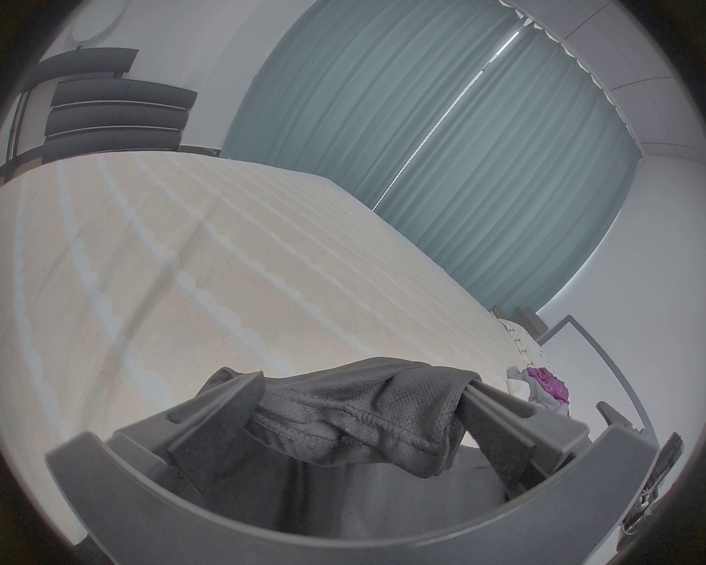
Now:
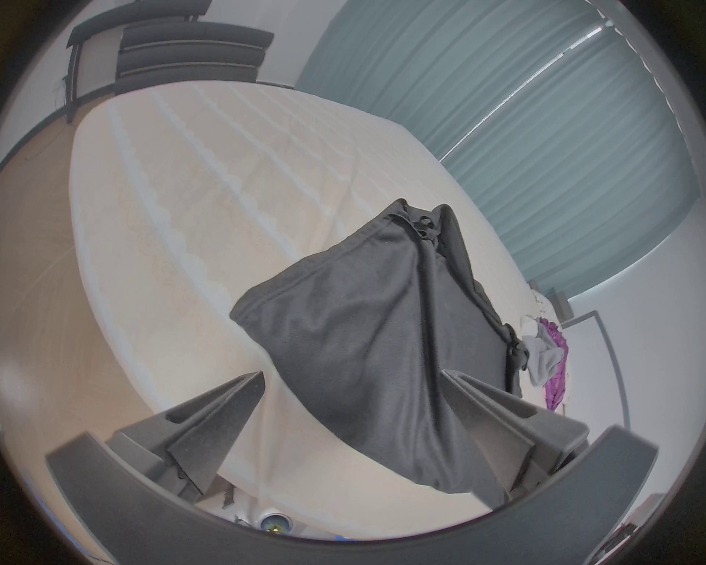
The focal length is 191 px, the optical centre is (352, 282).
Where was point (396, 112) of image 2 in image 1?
[323, 163]
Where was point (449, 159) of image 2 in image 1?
[384, 203]
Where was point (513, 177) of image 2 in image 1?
[454, 207]
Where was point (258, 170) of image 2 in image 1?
out of view
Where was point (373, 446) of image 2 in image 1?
out of view
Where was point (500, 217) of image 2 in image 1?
[448, 251]
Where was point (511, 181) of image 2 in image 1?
[452, 212]
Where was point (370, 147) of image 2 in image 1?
[246, 214]
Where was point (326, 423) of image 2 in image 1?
out of view
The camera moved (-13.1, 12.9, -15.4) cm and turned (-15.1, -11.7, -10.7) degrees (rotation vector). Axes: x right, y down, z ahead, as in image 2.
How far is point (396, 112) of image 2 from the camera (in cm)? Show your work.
In image 1: (323, 163)
Lens distortion: too large to triangulate
Depth by eye ~ 119.4 cm
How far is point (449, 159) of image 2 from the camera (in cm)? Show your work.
In image 1: (384, 203)
Lens distortion: too large to triangulate
Depth by eye ~ 121.1 cm
